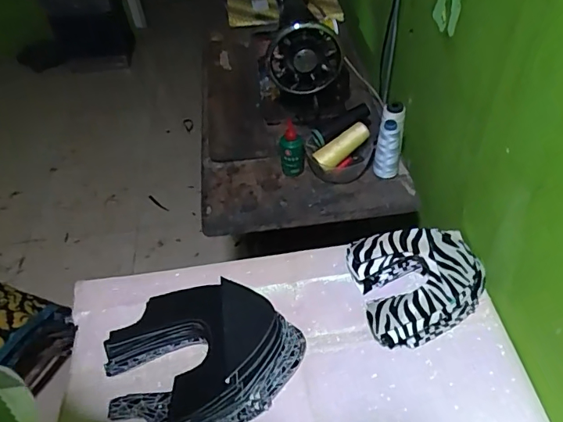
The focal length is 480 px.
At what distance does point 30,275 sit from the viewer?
1834 millimetres

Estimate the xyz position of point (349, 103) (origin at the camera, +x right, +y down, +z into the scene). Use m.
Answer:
(0.147, -0.233, 1.032)

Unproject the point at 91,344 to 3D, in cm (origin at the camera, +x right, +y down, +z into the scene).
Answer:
(-27.1, 19.1, 70.3)

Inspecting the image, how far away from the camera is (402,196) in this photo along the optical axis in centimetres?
85.2

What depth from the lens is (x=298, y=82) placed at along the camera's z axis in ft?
3.08

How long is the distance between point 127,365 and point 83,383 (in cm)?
6.1

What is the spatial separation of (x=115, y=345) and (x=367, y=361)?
347mm

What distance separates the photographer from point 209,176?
0.95m

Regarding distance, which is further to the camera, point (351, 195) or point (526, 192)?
point (351, 195)

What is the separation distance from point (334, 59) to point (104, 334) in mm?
620

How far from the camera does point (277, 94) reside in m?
1.05

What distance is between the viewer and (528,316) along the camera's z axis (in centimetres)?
59.7

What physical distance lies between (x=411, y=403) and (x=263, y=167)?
501 mm

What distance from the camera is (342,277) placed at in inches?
29.07

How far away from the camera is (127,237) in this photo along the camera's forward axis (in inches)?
72.07

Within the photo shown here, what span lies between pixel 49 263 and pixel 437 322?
1624mm

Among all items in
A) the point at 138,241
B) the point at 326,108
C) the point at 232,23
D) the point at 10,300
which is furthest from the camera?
the point at 138,241

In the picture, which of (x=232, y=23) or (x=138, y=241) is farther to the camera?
(x=138, y=241)

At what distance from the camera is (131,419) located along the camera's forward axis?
61.5cm

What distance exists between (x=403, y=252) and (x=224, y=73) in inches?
28.33

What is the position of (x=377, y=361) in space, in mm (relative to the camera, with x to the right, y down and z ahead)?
(132, 207, 655)

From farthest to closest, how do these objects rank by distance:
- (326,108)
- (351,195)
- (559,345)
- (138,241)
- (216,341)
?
(138,241)
(326,108)
(351,195)
(216,341)
(559,345)

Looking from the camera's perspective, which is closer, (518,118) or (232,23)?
(518,118)
